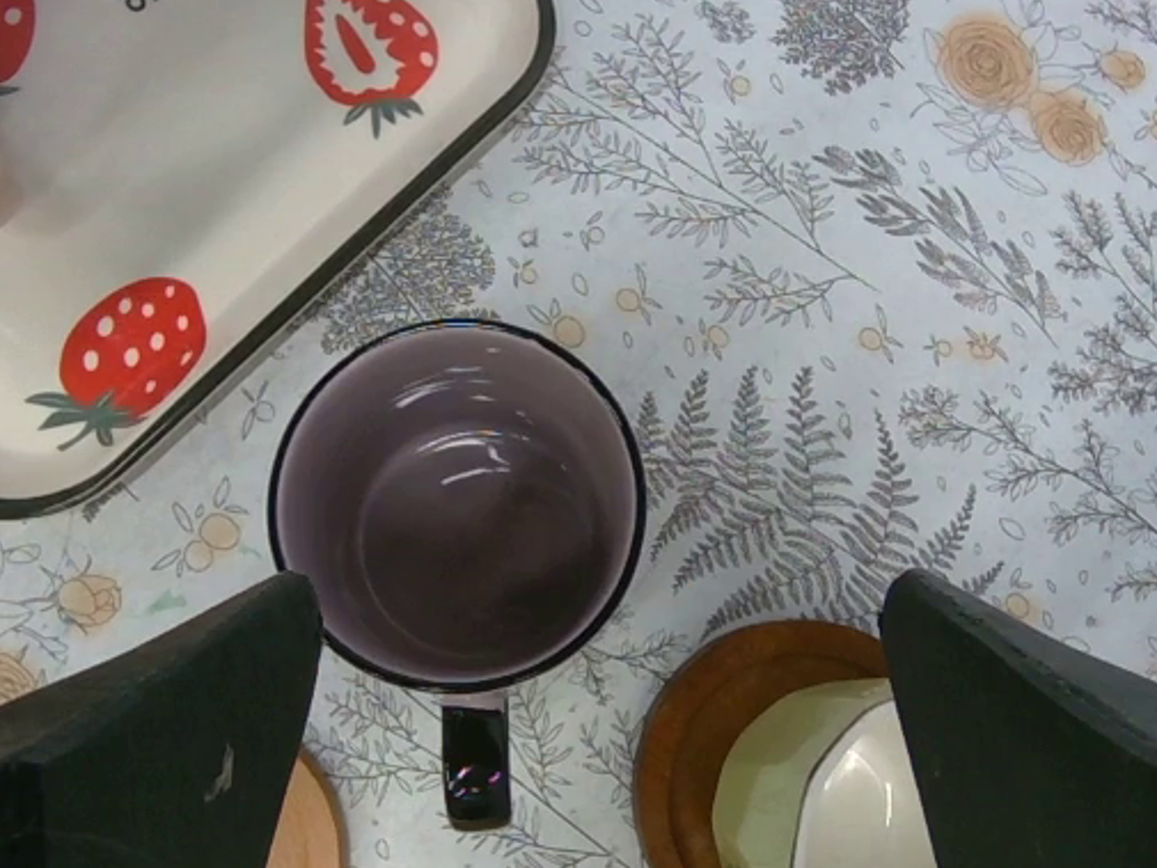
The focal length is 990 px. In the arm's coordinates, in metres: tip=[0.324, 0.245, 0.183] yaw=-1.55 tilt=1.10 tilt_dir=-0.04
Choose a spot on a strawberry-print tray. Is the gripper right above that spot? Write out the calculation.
Strawberry-print tray: at (248, 72)
Going straight down, the gripper lands at: (565, 629)
Gap right in the image ≈ -0.107 m
Gap up in the image ≈ 0.197 m
Image right, in the arm's axes = (cos(yaw), sin(yaw)) = (cos(-1.55), sin(-1.55)) = (0.021, -1.000)
Image up, in the arm's axes = (-sin(yaw), cos(yaw)) = (1.000, 0.021)
Move = gap right × image right + gap up × image up = -0.107 × (0.021, -1.000) + 0.197 × (1.000, 0.021) = (0.195, 0.111) m
Target = tip + move = (0.324, 0.245) + (0.195, 0.111) = (0.519, 0.356) m
Distance to move = √(0.195² + 0.111²) = 0.224 m
Lined up (within 0.02 m)? 0.224 ≥ 0.02, so no
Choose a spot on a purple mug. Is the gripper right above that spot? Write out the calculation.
Purple mug: at (457, 472)
Going straight down, the gripper lands at: (565, 629)
Gap right in the image ≈ -0.030 m
Gap up in the image ≈ 0.056 m
Image right, in the arm's axes = (cos(yaw), sin(yaw)) = (cos(-1.55), sin(-1.55)) = (0.021, -1.000)
Image up, in the arm's axes = (-sin(yaw), cos(yaw)) = (1.000, 0.021)
Move = gap right × image right + gap up × image up = -0.030 × (0.021, -1.000) + 0.056 × (1.000, 0.021) = (0.055, 0.031) m
Target = tip + move = (0.324, 0.245) + (0.055, 0.031) = (0.379, 0.276) m
Distance to move = √(0.055² + 0.031²) = 0.063 m
Lined up (within 0.02 m)? 0.063 ≥ 0.02, so no
